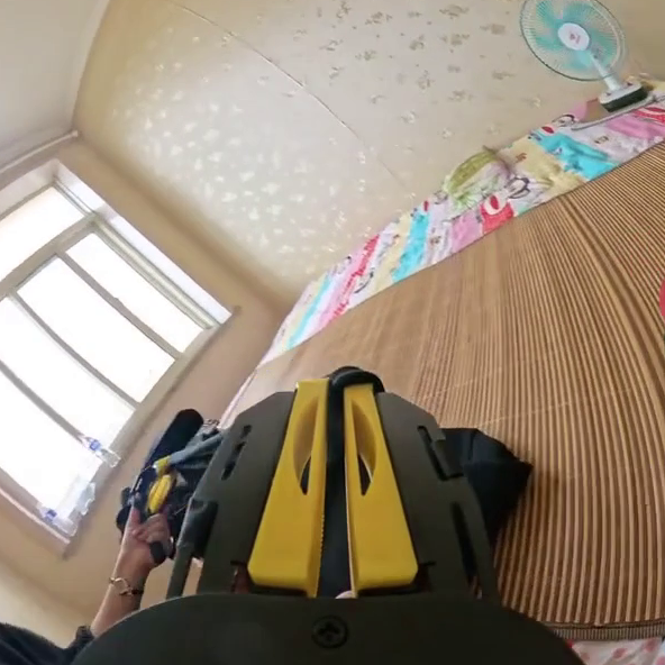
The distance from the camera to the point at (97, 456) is 1.58 m.
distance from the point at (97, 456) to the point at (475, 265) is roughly 2.25 m
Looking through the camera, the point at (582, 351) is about 0.35 m away.
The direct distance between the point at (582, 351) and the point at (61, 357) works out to 2.67 m.
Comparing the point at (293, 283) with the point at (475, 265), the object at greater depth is the point at (293, 283).
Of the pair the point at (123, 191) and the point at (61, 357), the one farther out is the point at (123, 191).
